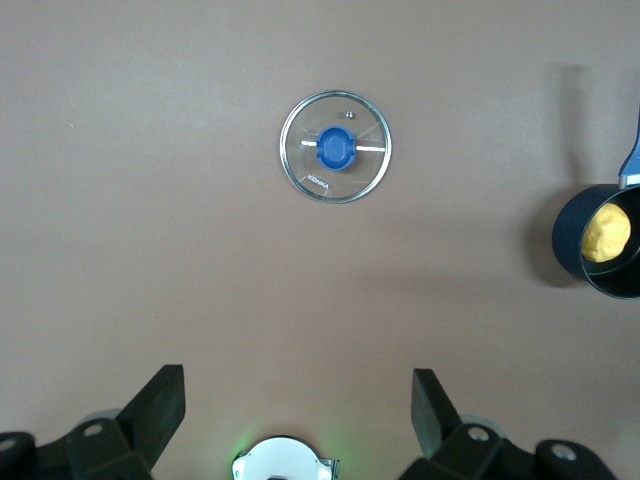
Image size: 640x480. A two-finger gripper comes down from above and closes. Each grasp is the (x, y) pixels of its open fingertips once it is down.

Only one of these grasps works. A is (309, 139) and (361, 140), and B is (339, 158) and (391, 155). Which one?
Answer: A

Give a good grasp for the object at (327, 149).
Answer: [[314, 132], [356, 165]]

